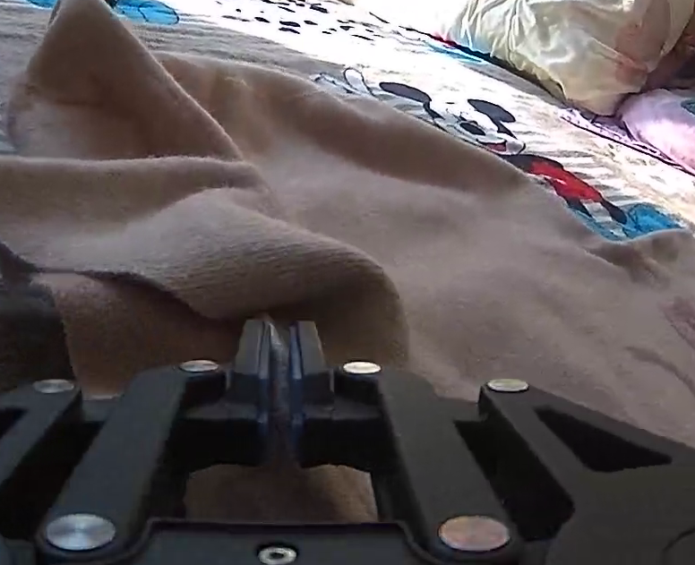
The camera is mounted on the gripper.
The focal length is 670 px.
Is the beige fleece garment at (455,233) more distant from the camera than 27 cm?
Yep.

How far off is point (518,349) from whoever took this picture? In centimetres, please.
I'd say 31.6 cm.

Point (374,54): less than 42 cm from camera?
Nope.

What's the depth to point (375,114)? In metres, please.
Roughly 0.478 m.

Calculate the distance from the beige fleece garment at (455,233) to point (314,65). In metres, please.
Around 0.329 m.

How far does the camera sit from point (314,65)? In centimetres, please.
The camera is 65.6 cm from point (314,65).

